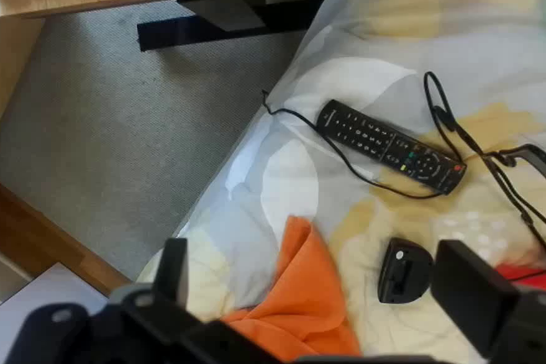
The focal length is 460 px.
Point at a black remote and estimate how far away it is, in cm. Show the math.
Position in the image: (361, 133)
Opposite edges: (320, 112), (459, 181)
Apparent size = √((459 − 320)² + (181 − 112)²) = 155 px
Real size ≈ 21.3 cm
Distance = focal length × real size / apparent size = 460 × 21.3 / 155 = 63.2 cm
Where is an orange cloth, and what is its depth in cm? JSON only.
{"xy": [298, 327], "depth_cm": 71.0}
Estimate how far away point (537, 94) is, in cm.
58.2
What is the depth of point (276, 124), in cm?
69.4
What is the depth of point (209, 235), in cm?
74.5
